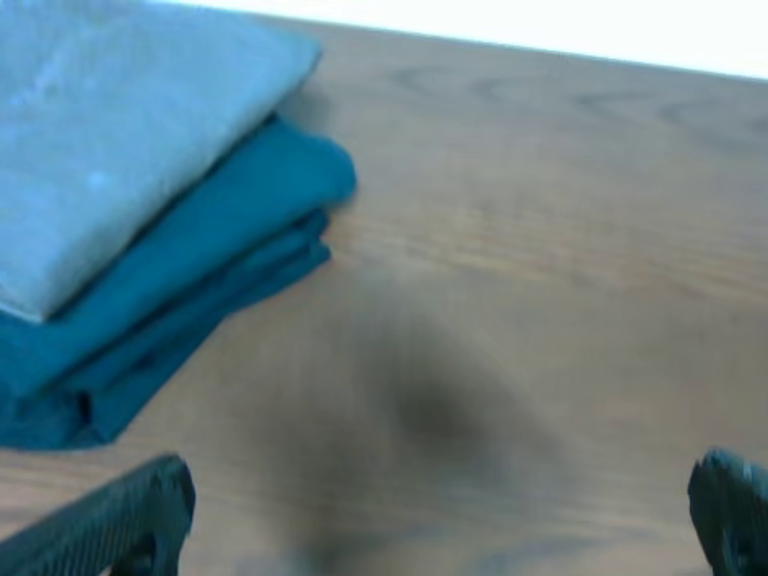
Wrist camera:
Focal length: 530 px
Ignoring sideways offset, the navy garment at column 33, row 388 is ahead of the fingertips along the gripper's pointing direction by 145 millimetres.
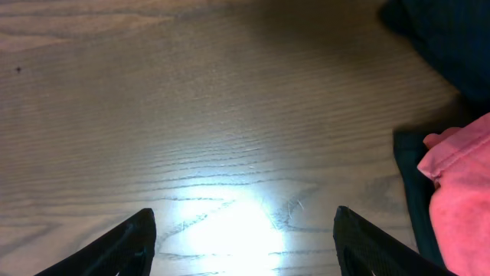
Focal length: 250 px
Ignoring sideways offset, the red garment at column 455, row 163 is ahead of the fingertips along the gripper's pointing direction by 101 millimetres.
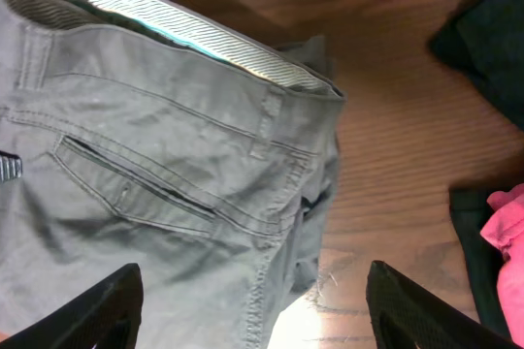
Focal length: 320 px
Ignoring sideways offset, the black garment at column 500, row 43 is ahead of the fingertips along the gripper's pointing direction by 157 millimetres.
